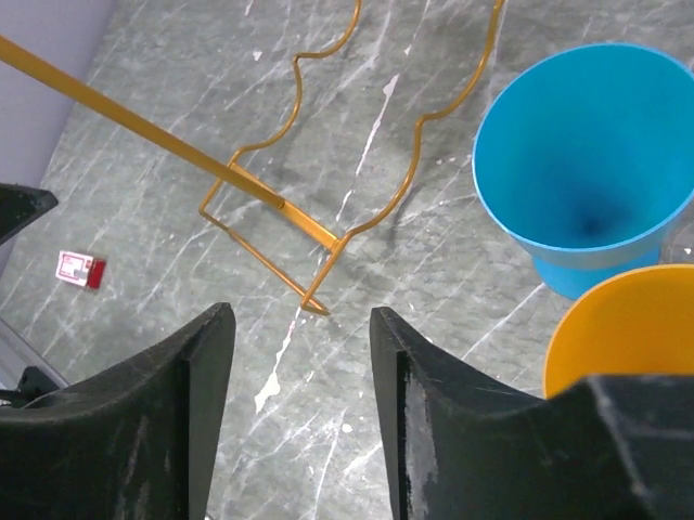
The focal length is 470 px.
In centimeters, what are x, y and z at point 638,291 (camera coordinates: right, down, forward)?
(10.5, 1.2, 17.6)

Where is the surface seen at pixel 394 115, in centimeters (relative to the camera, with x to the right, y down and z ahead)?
(4.1, -12.7, 41.4)

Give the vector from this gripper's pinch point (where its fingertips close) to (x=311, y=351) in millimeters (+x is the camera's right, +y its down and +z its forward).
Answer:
(-16, 60, 251)

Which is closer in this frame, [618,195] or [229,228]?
[618,195]

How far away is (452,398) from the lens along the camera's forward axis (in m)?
0.07

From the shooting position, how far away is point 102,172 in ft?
1.94

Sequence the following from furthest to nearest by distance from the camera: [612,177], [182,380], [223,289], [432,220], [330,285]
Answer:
[223,289], [330,285], [432,220], [612,177], [182,380]

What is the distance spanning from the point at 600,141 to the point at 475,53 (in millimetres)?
193

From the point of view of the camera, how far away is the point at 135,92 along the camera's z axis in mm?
599

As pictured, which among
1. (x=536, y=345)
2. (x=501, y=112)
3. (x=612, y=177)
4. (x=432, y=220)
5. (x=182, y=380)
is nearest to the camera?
(x=182, y=380)

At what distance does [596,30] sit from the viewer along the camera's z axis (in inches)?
13.90

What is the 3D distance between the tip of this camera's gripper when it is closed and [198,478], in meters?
0.06

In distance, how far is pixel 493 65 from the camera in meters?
0.38

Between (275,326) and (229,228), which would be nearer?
(275,326)

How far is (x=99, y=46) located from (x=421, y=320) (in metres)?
0.63

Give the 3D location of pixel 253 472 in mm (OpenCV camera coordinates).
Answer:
(-81, 183, 399)

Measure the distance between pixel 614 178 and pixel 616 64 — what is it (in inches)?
2.96

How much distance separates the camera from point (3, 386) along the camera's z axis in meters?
0.59

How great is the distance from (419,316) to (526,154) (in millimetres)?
166

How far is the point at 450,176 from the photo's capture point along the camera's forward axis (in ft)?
1.24

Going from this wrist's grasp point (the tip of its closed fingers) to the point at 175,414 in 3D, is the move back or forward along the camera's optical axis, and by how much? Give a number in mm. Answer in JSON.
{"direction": "back", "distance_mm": 58}

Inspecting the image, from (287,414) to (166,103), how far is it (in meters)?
0.40

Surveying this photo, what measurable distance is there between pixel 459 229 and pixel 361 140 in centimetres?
12.5

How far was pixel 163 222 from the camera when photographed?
51.8 cm

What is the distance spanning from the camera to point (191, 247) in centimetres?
49.0

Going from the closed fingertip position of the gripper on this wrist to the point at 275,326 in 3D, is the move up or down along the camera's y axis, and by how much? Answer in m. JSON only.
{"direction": "down", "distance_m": 0.042}

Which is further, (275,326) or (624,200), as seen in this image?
(275,326)
